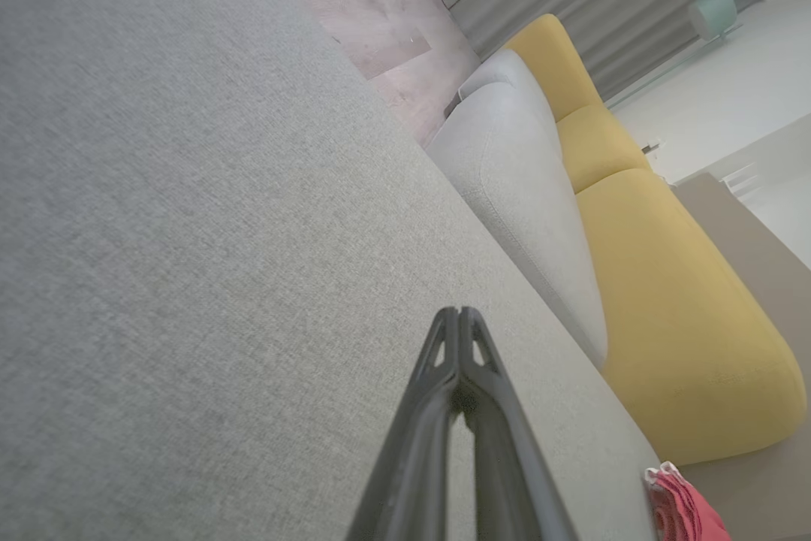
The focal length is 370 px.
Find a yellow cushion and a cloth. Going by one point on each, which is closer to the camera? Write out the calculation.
Yellow cushion: pixel (701, 370), depth ≈ 76.0 cm
Cloth: pixel (688, 521), depth ≈ 41.1 cm
Depths: 41.1 < 76.0
Closer: cloth
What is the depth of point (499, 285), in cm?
37.3
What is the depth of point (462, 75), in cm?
238.7
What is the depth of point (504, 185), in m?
0.685
